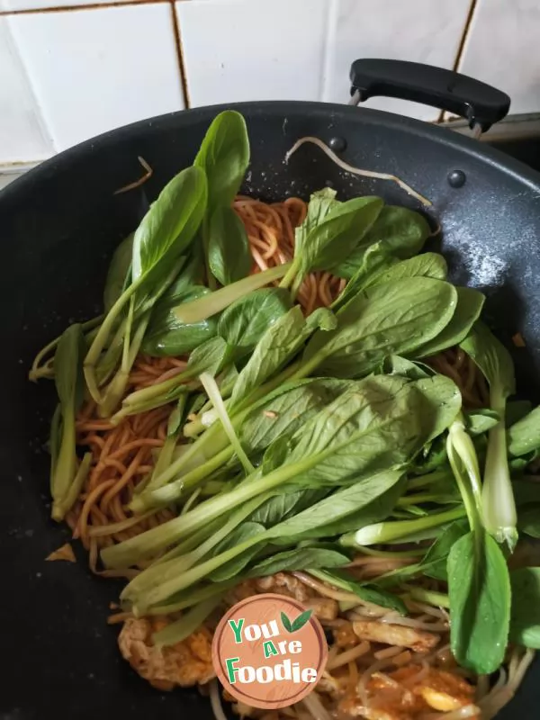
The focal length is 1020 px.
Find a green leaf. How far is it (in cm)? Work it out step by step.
Position in the image: (497, 436)
Edges: (482, 323), (511, 548)
Size in the image = √((511 − 482)² + (548 − 323)²) = 227 px
True size ≈ 12.6 cm
Depth = focal length × true size ÷ size in the image = 1020 × 12.6 ÷ 227 = 56.6 cm
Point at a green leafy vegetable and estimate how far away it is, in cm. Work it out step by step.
Position in the image: (147, 277)
Edges: (94, 400), (195, 167)
Size in the image = √((195 − 94)² + (400 − 167)²) = 254 px
True size ≈ 14.9 cm
Depth = focal length × true size ÷ size in the image = 1020 × 14.9 ÷ 254 = 59.8 cm
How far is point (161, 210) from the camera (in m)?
0.58
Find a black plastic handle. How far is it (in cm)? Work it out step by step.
Position in the image: (429, 89)
Edges: (352, 69), (508, 107)
Size in the image = √((508 − 352)² + (107 − 69)²) = 161 px
True size ≈ 9.7 cm
Depth = focal length × true size ÷ size in the image = 1020 × 9.7 ÷ 161 = 61.5 cm
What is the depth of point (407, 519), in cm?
56.4
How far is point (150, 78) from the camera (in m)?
0.66
